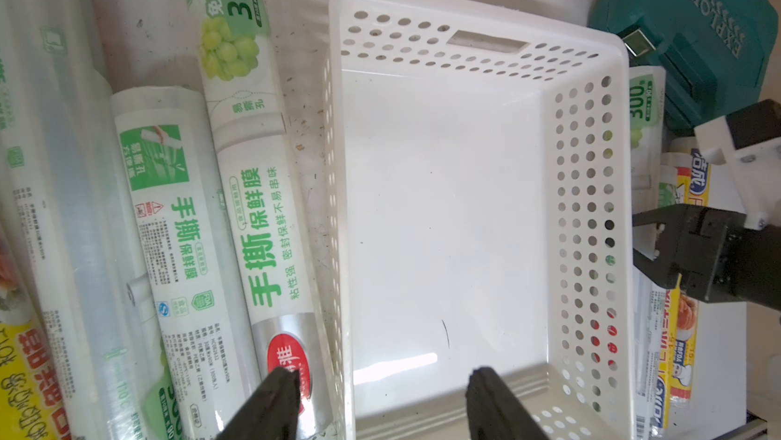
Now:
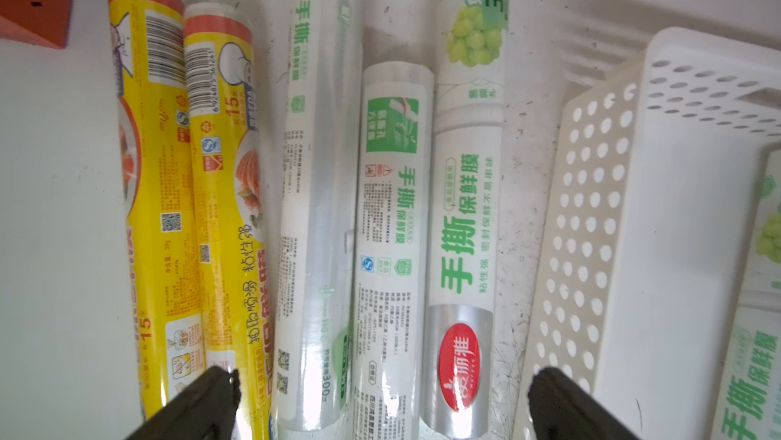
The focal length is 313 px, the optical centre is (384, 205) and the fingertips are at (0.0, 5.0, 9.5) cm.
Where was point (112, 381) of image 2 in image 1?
out of view
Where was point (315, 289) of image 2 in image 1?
[100, 357]
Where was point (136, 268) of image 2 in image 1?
out of view
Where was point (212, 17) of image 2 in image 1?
out of view
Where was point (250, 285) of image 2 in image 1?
[14, 379]
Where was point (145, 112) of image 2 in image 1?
out of view
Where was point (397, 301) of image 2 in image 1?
[204, 336]
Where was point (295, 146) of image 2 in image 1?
[25, 207]
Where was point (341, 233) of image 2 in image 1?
[123, 285]
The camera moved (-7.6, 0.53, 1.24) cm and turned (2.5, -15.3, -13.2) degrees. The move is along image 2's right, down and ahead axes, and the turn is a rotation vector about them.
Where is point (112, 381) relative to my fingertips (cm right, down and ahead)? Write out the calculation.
Match in image 1: out of view, so can't triangulate
Depth by eye: about 21.8 cm
Right of the camera: about -19.0 cm
Down from the camera: about 11.6 cm
From the fingertips = (right, down, depth) - fingertips = (-19.0, 11.6, 21.8) - (0.0, 5.0, 9.5) = (-19.0, 6.6, 12.3) cm
Between the fingers? no
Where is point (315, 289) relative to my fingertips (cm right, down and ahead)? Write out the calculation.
Match in image 1: (100, 357)
Lens distortion: small
Without the rotation = (100, 357) rotated by (-2.5, 15.3, 13.2) degrees = (199, 295)
Parallax in x = 199 - 315 = -116 px
Pixels from centre = 199 - 384 = -185 px
Depth = (focal length * move right - pixels from centre * move ahead) / parallax = (313 * (-7.6) - (-185) * 1.24) / (-116) = (-2378.8 - (-229.4)) / (-116) = -2149.4 / (-116) = 18.5 cm
Right of the camera: about -4.0 cm
Down from the camera: about 4.7 cm
From the fingertips = (right, down, depth) - fingertips = (-4.0, 4.7, 18.5) - (0.0, 5.0, 9.5) = (-4.0, -0.3, 9.0) cm
Between the fingers? no
